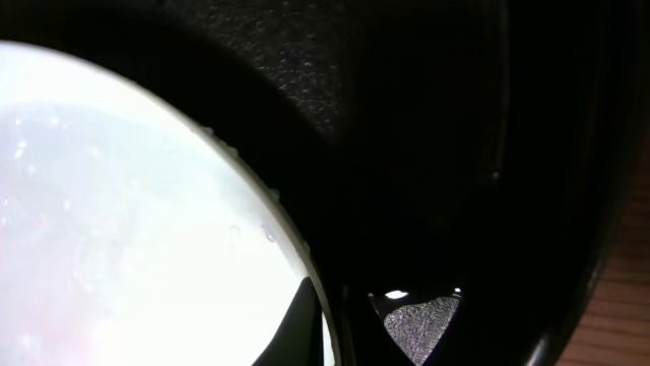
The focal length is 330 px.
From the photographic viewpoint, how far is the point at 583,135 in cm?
7.4

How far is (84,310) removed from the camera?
123mm

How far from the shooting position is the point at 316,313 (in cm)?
7.1

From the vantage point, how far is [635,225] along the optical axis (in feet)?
0.268

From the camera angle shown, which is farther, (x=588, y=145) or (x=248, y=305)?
(x=248, y=305)

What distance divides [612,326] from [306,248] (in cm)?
8.8

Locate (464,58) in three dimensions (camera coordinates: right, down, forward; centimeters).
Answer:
(3.3, -2.8, 7.5)

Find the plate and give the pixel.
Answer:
[123, 224]

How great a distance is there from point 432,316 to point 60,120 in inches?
5.03

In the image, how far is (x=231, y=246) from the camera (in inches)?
3.96

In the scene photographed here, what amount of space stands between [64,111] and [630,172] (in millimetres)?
155

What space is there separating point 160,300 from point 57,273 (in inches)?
1.75

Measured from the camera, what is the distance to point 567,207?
0.260 ft

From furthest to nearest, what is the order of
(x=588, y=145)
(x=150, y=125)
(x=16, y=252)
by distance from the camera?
(x=16, y=252)
(x=150, y=125)
(x=588, y=145)

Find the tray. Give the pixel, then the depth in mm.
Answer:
(427,153), 84 mm

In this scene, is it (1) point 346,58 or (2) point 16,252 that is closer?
(1) point 346,58

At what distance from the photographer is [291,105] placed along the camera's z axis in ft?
0.285

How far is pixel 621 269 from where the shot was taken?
8.6cm

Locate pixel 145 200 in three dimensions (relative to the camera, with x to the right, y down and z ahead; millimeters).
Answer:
(-55, 6, 102)
